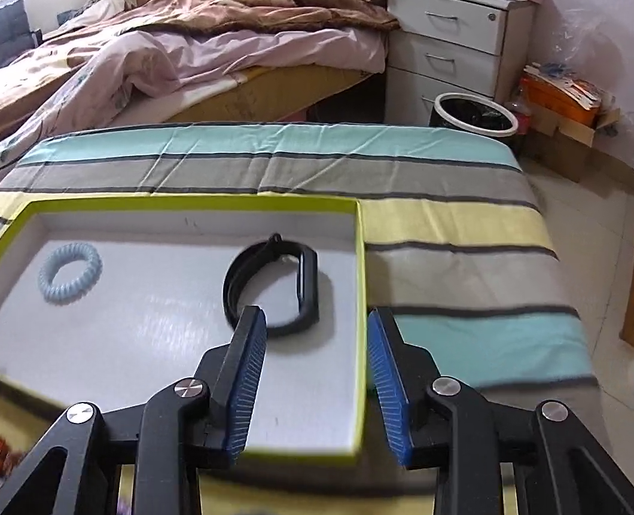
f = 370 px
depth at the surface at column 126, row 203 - 24.2 cm.
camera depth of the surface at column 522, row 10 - 81.7 cm.
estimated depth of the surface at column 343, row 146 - 32.1 cm.
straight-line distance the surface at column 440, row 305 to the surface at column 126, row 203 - 22.5 cm.
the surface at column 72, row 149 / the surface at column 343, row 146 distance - 32.3 cm.
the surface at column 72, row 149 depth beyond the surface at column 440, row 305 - 15.3 cm.
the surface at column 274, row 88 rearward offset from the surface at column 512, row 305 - 68.1 cm.
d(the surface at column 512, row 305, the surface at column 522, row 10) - 112.4 cm.
